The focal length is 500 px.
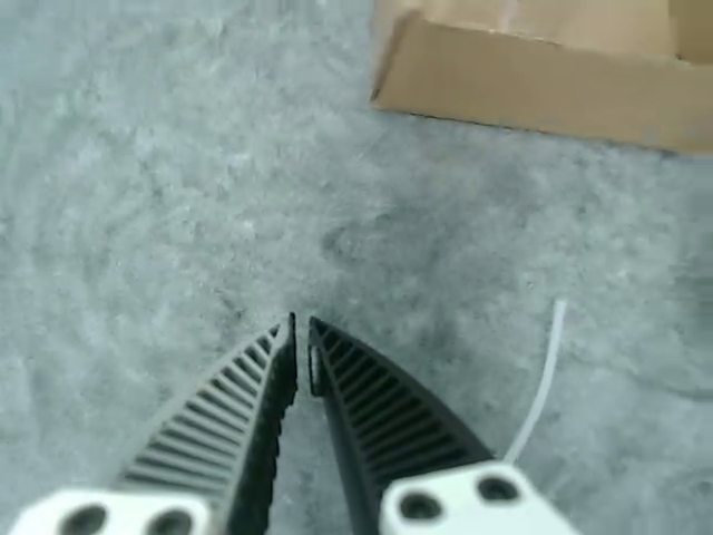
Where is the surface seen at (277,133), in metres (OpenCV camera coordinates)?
(-0.029, -0.051, 0.184)

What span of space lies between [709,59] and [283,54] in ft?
0.567

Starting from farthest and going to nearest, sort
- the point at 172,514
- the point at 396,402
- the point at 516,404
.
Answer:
the point at 516,404, the point at 396,402, the point at 172,514

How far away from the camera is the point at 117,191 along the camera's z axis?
0.172 meters

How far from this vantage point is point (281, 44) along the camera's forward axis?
193 mm

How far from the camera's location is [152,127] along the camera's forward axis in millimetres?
180

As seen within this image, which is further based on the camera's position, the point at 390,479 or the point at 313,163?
the point at 313,163

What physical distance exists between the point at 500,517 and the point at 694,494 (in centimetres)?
13.7

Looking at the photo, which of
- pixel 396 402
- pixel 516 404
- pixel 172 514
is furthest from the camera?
pixel 516 404

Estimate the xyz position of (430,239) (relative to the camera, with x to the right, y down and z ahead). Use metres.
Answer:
(0.026, -0.012, 0.179)

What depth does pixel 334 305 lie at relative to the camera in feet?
0.556

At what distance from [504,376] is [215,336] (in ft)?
0.316

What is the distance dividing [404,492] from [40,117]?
0.586 feet

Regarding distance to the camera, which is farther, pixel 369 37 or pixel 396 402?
pixel 369 37

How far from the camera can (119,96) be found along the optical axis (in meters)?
0.181

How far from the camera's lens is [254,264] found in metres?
0.171

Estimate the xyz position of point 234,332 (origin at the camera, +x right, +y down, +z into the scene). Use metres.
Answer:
(-0.040, 0.020, 0.164)

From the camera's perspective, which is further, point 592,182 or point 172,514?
point 592,182

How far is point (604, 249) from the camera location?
0.605 feet

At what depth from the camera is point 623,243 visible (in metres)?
0.186

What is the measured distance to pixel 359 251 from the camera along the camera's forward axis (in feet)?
0.575

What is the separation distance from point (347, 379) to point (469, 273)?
0.278 ft
